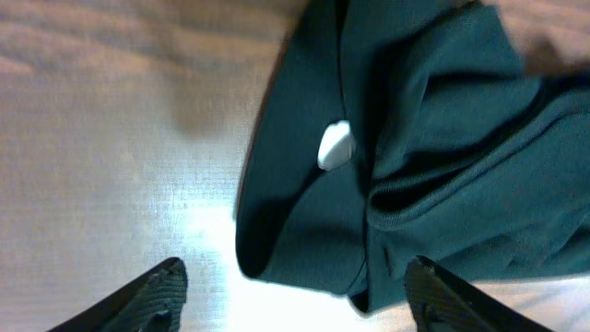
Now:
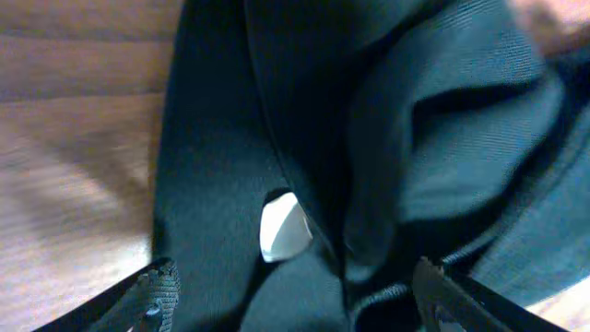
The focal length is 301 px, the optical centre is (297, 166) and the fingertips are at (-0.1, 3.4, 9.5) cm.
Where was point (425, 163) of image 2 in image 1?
[430, 112]
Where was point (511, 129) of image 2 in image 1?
[490, 100]
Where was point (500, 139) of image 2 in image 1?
[481, 105]
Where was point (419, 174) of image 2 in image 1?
[426, 118]
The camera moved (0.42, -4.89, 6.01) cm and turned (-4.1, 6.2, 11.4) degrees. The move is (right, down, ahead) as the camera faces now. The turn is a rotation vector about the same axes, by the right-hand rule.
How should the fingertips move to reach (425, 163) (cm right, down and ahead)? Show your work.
In image 1: (430, 112)
Lens distortion: small
Without the rotation = (430, 112) rotated by (4.1, -6.2, -11.4) degrees = (380, 70)
Parallax in y = 70 − 163 = -93 px
Pixels from centre = 70 − 166 = -96 px
Depth = (focal length × move down − pixels from centre × move ahead) / parallax = (301 × (-4.89) − (-96) × 6.01) / (-93) = (-1471.89 − (-576.96)) / (-93) = -894.93 / (-93) = 9.6 cm
Right of the camera = (x − centre x) × depth / focal length = (425 − 297) × 9.6 / 301 = 4.1 cm
Down from the camera = (y − centre y) × depth / focal length = (163 − 166) × 9.6 / 301 = -0.1 cm
From the fingertips = (right, down, depth) − fingertips = (4.1, -0.1, 9.6) − (-0.1, 3.4, 9.5) = (4.2, -3.5, 0.1) cm
If I closed now, would that point be between the fingertips? no
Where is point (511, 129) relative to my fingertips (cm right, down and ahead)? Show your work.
In image 1: (490, 100)
Lens distortion: small
Without the rotation = (490, 100) rotated by (4.1, -6.2, -11.4) degrees = (433, 49)
Parallax in y = 49 − 129 = -80 px
Pixels from centre = 49 − 166 = -117 px
Depth = (focal length × move down − pixels from centre × move ahead) / parallax = (301 × (-4.89) − (-117) × 6.01) / (-80) = (-1471.89 − (-703.17)) / (-80) = -768.72 / (-80) = 9.6 cm
Right of the camera = (x − centre x) × depth / focal length = (511 − 297) × 9.6 / 301 = 6.8 cm
Down from the camera = (y − centre y) × depth / focal length = (129 − 166) × 9.6 / 301 = -1.2 cm
From the fingertips = (right, down, depth) − fingertips = (6.8, -1.2, 9.6) − (-0.1, 3.4, 9.5) = (6.9, -4.6, 0.1) cm
If I closed now, would that point be between the fingertips? no
